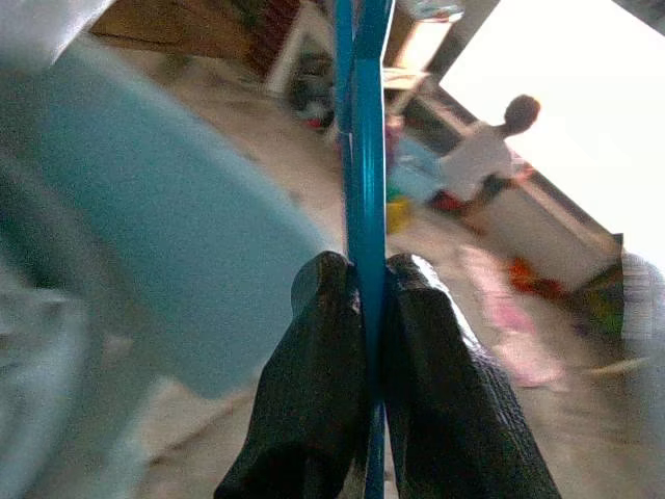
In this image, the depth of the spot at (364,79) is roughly 8.6 cm.
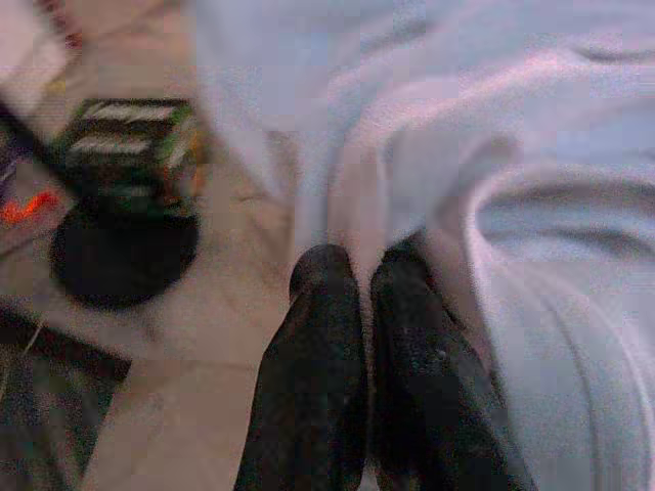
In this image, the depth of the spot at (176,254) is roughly 85.4 cm.
